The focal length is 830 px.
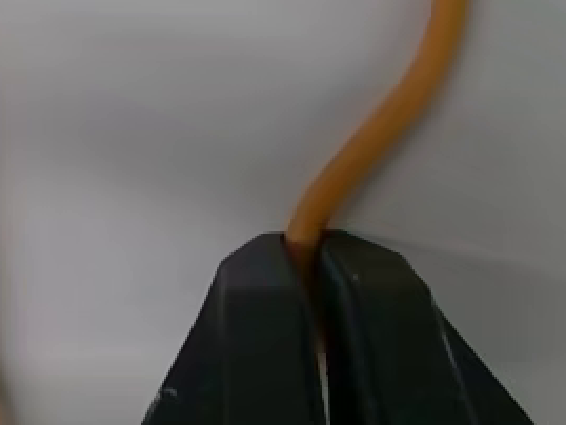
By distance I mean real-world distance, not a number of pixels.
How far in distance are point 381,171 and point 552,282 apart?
0.99 inches

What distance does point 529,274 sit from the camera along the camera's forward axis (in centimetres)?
10.6

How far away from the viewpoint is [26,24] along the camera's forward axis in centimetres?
10.2

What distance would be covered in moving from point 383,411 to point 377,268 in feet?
0.060

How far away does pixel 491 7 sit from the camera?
104mm

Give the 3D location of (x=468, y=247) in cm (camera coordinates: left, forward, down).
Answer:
(-2.3, 10.5, 0.4)

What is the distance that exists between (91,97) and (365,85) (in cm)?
3.4

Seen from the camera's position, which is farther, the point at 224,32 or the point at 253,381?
the point at 224,32

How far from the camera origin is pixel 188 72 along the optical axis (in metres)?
0.104

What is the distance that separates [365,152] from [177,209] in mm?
25

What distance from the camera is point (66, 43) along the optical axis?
10.3 centimetres

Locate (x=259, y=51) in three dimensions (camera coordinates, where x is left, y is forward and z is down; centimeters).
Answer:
(0.3, 10.3, -2.0)

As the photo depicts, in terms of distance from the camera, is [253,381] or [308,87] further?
[308,87]

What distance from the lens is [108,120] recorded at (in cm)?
10.4

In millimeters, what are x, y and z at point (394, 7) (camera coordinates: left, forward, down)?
(-14, 103, -25)

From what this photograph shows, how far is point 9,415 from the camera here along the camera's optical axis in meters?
0.109

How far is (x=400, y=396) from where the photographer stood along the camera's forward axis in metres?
0.069

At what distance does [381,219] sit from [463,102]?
0.058 feet

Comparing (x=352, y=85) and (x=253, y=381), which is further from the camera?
(x=352, y=85)

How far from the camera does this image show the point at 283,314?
2.94 inches
